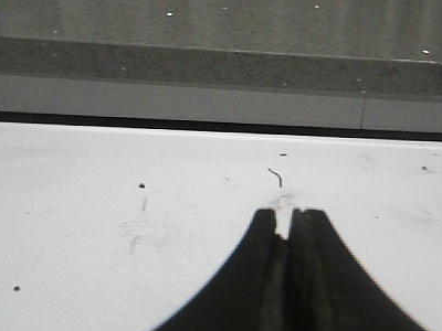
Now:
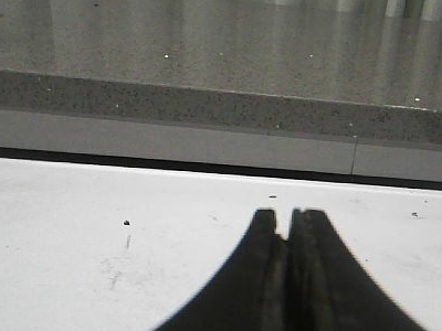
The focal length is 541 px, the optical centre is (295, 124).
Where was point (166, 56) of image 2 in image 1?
[169, 14]
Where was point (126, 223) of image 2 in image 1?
[141, 186]
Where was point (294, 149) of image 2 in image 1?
[303, 106]
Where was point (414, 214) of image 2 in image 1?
[424, 168]
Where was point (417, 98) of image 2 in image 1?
[425, 50]
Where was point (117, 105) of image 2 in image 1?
[124, 68]
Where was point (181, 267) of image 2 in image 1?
[196, 231]
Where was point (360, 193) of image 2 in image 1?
[370, 148]
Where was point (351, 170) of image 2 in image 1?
[361, 125]
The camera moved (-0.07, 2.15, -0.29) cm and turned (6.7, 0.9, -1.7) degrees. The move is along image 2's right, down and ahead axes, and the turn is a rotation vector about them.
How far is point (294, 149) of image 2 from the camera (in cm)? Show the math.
In image 1: (303, 106)
Lens distortion: small
Without the rotation = (303, 106) rotated by (-6.7, -0.9, 1.7) degrees = (294, 169)
Disparity in y = 169 - 149 = 20 px
Pixels from centre = 169 - 124 = 45 px
Depth = (focal length * move down - pixels from centre * move ahead) / disparity = (541 * 2.15 - 45 * (-0.29)) / 20 = (1163.15 - (-13.05)) / 20 = 1176.2 / 20 = 58.8 cm
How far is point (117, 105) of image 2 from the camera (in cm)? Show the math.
In image 1: (124, 68)
Lens distortion: small
Without the rotation = (124, 68) rotated by (-6.7, -0.9, 1.7) degrees = (116, 126)
Disparity in y = 126 - 105 = 21 px
Pixels from centre = 126 - 124 = 2 px
Depth = (focal length * move down - pixels from centre * move ahead) / disparity = (541 * 2.15 - 2 * (-0.29)) / 21 = (1163.15 - (-0.58)) / 21 = 1163.73 / 21 = 55.4 cm
